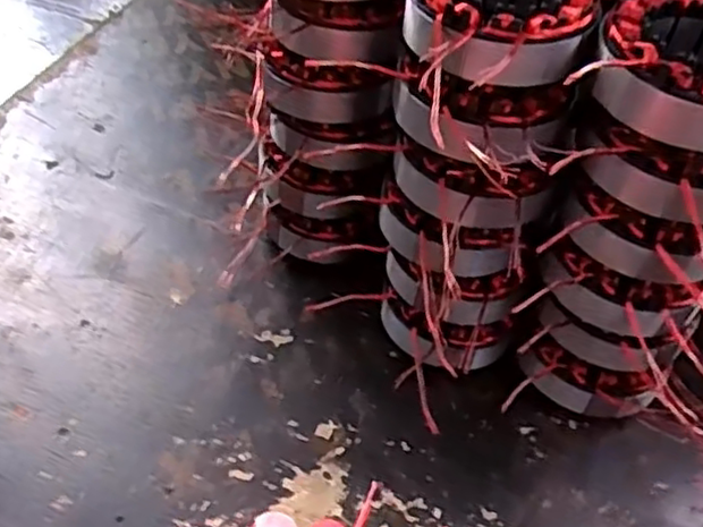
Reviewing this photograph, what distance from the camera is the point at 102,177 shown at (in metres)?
0.55

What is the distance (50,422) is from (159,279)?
119 mm

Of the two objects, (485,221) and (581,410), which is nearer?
(485,221)

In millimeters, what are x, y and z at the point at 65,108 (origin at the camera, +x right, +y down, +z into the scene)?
(-236, -127, 601)

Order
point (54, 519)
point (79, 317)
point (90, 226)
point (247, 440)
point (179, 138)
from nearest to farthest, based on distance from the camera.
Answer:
point (54, 519)
point (247, 440)
point (79, 317)
point (90, 226)
point (179, 138)

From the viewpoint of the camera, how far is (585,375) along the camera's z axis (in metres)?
0.44

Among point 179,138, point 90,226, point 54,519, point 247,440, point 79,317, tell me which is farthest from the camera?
point 179,138

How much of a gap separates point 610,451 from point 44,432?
12.89 inches

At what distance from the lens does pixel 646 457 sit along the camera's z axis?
44.9cm

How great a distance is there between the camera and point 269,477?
0.41m

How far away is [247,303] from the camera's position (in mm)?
491

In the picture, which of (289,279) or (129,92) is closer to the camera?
(289,279)

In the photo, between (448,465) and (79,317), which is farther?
(79,317)

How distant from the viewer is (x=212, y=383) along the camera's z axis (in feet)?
1.47

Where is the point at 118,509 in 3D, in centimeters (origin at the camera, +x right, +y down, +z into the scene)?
(-12.3, 12.9, 38.5)

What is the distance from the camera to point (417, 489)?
0.41 metres

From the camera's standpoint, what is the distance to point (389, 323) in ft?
1.55

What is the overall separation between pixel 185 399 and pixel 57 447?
7.5 centimetres

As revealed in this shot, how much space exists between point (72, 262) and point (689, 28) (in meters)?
0.39

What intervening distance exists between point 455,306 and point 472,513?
112mm

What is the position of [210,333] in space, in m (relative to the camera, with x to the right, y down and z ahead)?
(-0.091, 0.045, 0.472)

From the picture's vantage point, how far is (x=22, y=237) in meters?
0.50

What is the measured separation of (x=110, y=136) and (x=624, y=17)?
0.40 meters
